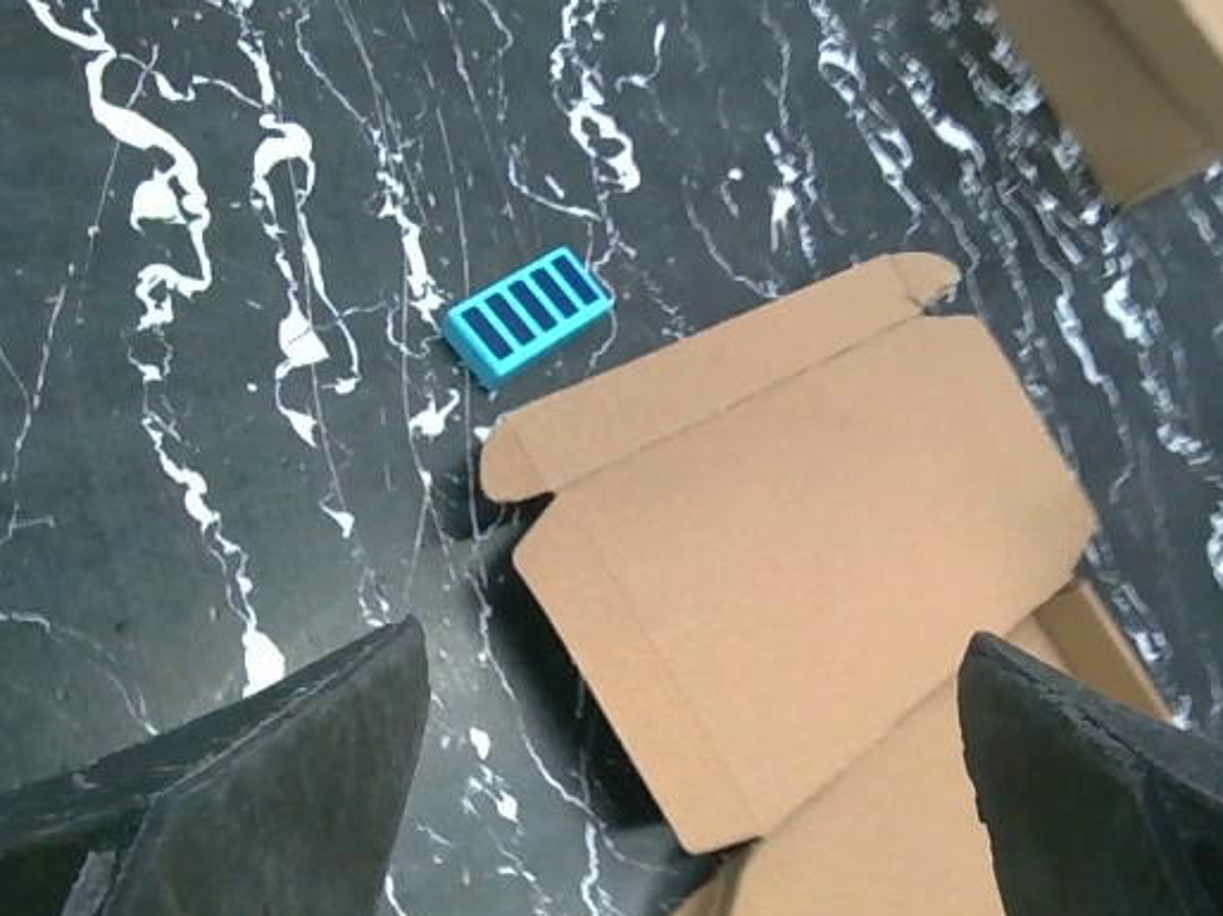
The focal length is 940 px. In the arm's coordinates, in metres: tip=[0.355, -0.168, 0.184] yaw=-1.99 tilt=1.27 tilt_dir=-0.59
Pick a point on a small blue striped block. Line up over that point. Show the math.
Small blue striped block: at (512, 324)
Going straight down, the gripper lands at: (428, 761)
Error right in the picture ≈ 0.009 m
Error up in the picture ≈ 0.151 m
Picture right, in the arm's axes = (cos(yaw), sin(yaw)) = (cos(-1.99), sin(-1.99)) = (-0.407, -0.913)
Picture up, in the arm's axes = (-sin(yaw), cos(yaw)) = (0.913, -0.407)
Move = error right × picture right + error up × picture up = 0.009 × (-0.407, -0.913) + 0.151 × (0.913, -0.407) = (0.134, -0.070) m
Target = tip + move = (0.355, -0.168) + (0.134, -0.070) = (0.489, -0.238) m
Length of the move = √(0.134² + (-0.070)²) = 0.151 m
Already lined up (within 0.02 m)? 0.151 ≥ 0.02, so no
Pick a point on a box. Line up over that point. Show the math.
Box: at (824, 491)
Going straight down, the gripper lands at: (428, 761)
Error right in the picture ≈ 0.127 m
Error up in the picture ≈ 0.103 m
Picture right, in the arm's axes = (cos(yaw), sin(yaw)) = (cos(-1.99), sin(-1.99)) = (-0.407, -0.913)
Picture up, in the arm's axes = (-sin(yaw), cos(yaw)) = (0.913, -0.407)
Move = error right × picture right + error up × picture up = 0.127 × (-0.407, -0.913) + 0.103 × (0.913, -0.407) = (0.042, -0.158) m
Target = tip + move = (0.355, -0.168) + (0.042, -0.158) = (0.397, -0.326) m
Length of the move = √(0.042² + (-0.158)²) = 0.163 m
Already lined up (within 0.02 m)? 0.163 ≥ 0.02, so no
